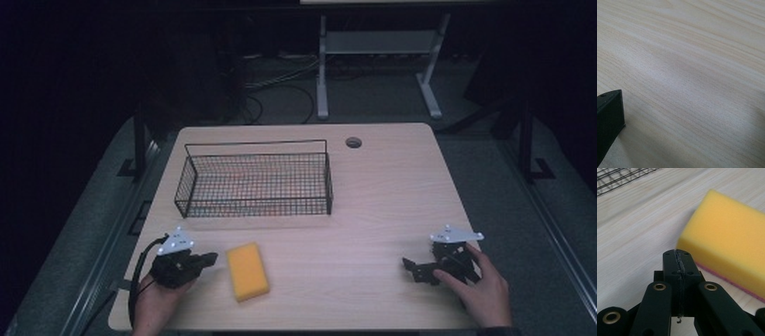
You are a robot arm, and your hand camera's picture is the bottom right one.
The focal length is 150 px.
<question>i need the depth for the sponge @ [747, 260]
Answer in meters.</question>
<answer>0.128 meters.</answer>
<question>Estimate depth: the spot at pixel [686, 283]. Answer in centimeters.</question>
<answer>7.8 centimeters.</answer>
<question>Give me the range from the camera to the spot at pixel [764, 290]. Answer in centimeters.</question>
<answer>13.2 centimeters.</answer>
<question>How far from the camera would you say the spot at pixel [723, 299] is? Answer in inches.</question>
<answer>2.6 inches.</answer>
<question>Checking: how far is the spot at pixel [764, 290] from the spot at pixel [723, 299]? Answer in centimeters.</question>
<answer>8.3 centimeters.</answer>
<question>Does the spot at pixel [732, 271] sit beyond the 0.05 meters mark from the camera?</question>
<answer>Yes.</answer>
